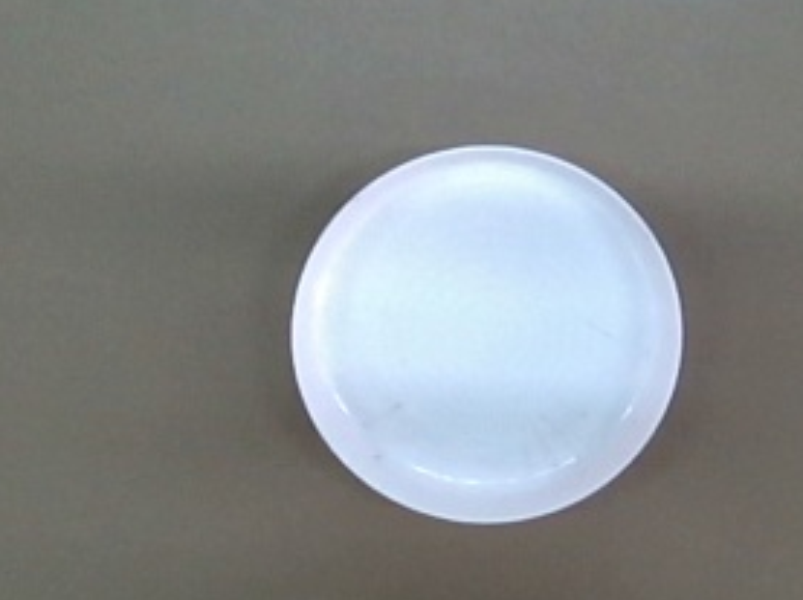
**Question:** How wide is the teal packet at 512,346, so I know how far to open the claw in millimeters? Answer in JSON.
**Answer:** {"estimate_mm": null}

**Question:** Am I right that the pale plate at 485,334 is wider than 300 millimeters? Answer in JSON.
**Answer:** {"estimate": false}

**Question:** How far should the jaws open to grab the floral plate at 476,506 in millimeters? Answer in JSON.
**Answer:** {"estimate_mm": null}

